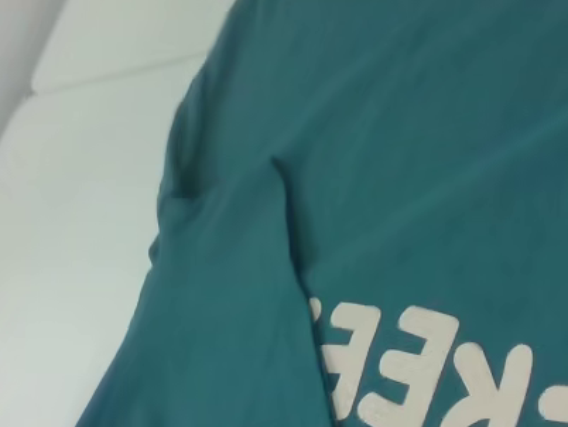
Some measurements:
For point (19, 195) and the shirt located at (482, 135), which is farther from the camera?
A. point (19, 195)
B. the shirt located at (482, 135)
A
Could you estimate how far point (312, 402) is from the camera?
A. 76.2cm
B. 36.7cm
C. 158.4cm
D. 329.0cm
B
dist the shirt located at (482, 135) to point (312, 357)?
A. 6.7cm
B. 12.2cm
B
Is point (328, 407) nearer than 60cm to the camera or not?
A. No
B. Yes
B
